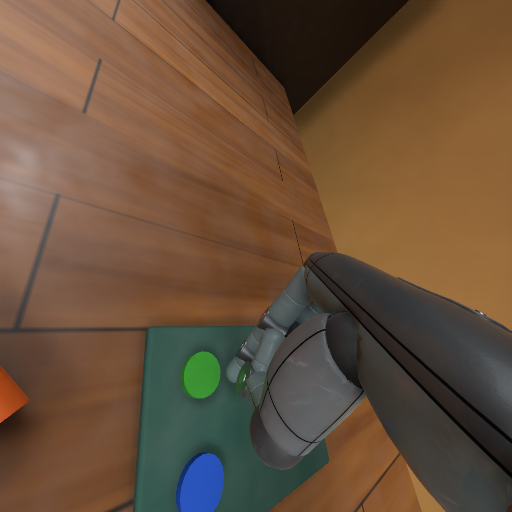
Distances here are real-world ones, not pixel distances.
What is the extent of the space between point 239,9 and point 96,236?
0.728m

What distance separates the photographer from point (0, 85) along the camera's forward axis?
15.6cm

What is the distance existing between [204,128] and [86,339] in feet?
0.957

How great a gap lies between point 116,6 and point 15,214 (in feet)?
1.088

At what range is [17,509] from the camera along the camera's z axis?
0.313 ft

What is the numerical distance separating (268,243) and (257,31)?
25.88 inches

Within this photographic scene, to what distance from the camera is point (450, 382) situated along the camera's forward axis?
4.9cm

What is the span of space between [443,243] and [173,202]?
59.6 centimetres

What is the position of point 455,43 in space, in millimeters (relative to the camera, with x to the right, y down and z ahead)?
(524, -558, 584)

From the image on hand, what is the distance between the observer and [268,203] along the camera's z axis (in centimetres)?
35.2

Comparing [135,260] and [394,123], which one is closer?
[135,260]

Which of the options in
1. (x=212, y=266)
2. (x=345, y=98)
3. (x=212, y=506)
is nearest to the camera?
(x=212, y=506)

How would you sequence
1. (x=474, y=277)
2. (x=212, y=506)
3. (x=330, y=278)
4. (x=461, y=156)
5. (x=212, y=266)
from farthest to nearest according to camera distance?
(x=461, y=156)
(x=474, y=277)
(x=212, y=266)
(x=212, y=506)
(x=330, y=278)

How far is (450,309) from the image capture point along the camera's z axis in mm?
65

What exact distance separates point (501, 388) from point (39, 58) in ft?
1.076

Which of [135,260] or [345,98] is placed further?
[345,98]

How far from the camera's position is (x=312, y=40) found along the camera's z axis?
0.633 m

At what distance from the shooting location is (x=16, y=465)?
0.326ft

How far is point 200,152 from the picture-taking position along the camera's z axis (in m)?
0.284

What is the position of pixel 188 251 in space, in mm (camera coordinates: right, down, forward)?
(-64, -4, 210)

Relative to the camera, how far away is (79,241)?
0.496ft

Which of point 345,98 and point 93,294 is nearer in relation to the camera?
point 93,294

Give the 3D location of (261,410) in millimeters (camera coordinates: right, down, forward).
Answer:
(2, 67, 97)
